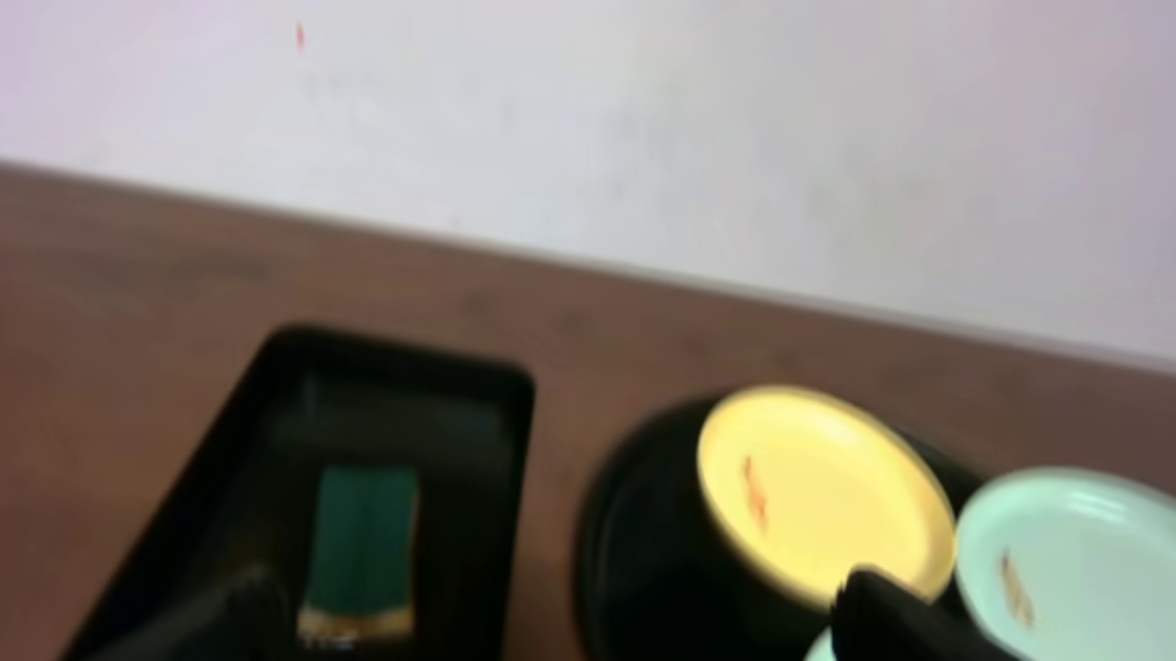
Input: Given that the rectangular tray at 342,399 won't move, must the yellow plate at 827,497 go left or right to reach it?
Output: left
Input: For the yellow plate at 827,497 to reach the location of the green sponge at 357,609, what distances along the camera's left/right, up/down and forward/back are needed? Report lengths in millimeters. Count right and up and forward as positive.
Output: (-296, -28, -144)
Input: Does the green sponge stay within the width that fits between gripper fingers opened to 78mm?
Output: yes
